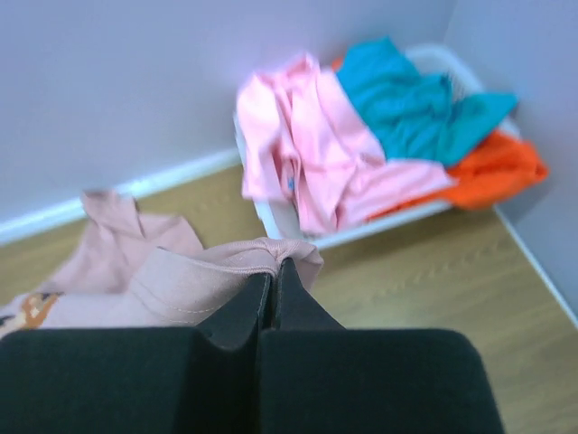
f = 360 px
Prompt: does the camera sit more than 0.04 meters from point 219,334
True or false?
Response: True

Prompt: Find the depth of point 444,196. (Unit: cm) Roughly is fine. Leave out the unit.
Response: 42

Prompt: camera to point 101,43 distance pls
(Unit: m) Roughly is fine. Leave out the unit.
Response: 0.41

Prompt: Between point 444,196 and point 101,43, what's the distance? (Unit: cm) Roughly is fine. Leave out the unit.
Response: 44

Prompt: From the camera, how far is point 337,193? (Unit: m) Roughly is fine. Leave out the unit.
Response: 0.48

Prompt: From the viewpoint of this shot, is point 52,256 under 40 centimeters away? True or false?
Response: False

